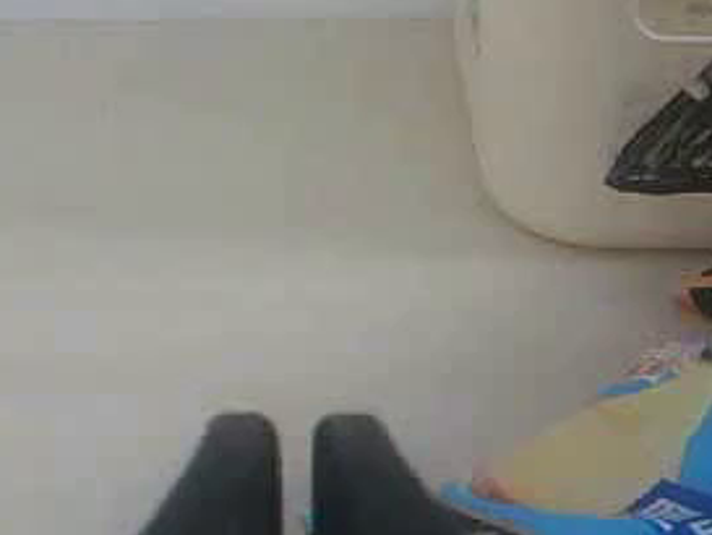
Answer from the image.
Give the depth of the point at (296, 403) relative to the camera.
Answer: I'd estimate 396 mm.
closer to camera: the point at (695, 249) or the point at (40, 491)?
Answer: The nearer one is the point at (40, 491).
distance the point at (593, 202) and the point at (619, 116)
Answer: Just about 35 mm.
Are the camera and the point at (593, 202) separated by more than 230 mm? Yes or no?
Answer: Yes.
From this vantage point, how far off is the point at (619, 116)?
Answer: Maybe 430 mm.
